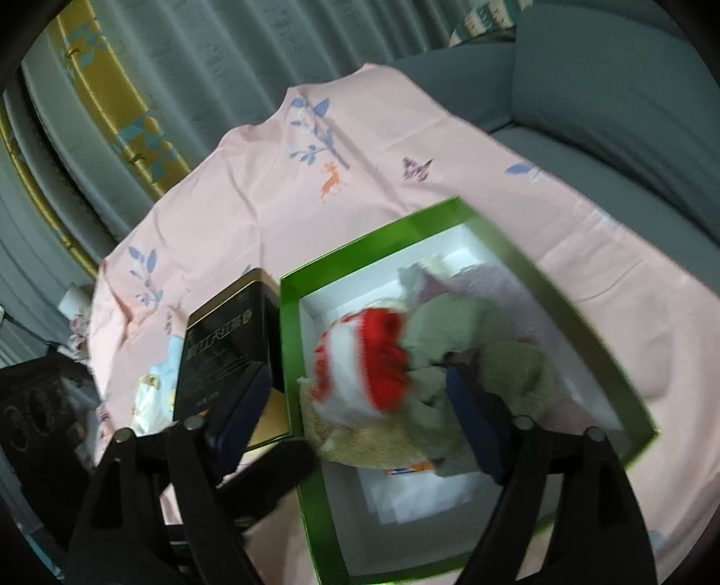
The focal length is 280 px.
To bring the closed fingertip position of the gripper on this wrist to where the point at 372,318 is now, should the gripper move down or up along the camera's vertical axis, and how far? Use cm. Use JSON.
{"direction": "up", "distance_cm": 2.3}

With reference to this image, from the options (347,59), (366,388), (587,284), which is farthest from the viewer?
(347,59)

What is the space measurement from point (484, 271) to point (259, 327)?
0.651 feet

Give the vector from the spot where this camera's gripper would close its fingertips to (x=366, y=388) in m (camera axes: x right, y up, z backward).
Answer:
(0.001, -0.012, -0.010)

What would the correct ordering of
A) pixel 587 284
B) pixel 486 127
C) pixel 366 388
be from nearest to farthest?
pixel 366 388 → pixel 587 284 → pixel 486 127

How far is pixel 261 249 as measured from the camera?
49.6cm

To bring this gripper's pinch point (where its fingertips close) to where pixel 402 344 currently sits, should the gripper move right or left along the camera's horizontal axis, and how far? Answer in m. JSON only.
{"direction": "right", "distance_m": 0.021}

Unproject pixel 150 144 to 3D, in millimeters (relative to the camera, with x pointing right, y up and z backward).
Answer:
(-803, 574, -704)

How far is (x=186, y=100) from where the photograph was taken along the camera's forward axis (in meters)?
0.656

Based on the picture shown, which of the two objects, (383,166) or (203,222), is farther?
(203,222)

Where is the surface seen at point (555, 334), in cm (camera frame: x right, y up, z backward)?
(14.7, -2.9, -17.1)

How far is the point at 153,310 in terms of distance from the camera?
581mm

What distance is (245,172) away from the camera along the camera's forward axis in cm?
53.0

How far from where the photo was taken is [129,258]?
1.841ft

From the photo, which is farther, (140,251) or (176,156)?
(176,156)

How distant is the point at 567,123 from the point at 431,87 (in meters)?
0.317

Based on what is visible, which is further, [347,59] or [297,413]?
[347,59]

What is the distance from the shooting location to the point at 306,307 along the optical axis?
30.1 cm

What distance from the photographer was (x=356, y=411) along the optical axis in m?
0.147

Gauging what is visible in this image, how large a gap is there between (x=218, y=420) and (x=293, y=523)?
0.193 meters

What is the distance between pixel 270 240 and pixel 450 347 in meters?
0.449

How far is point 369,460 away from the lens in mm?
156

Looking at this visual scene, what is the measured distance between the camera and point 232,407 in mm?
78

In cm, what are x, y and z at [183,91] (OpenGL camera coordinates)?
(-63.9, 73.2, -63.0)

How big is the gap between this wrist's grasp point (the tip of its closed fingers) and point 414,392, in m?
0.027

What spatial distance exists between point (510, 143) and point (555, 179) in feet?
0.700

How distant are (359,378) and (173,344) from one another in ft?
0.885
